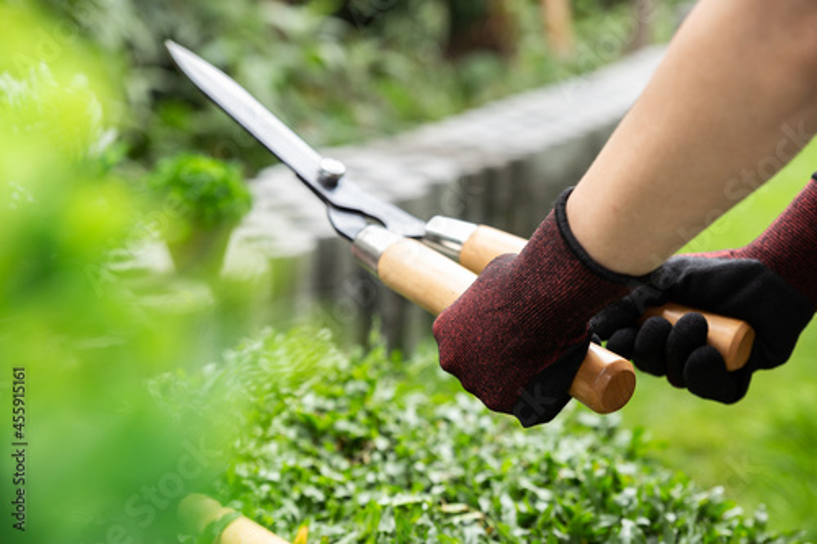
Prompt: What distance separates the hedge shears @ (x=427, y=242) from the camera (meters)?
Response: about 0.903 meters

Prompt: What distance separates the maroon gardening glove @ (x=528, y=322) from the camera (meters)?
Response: about 0.724 meters

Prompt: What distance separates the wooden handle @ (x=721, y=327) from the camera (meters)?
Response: about 0.799 meters

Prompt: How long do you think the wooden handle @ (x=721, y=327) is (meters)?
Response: about 0.204 meters

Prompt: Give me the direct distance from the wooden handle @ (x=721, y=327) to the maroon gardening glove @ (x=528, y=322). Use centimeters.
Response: about 15.4 centimeters

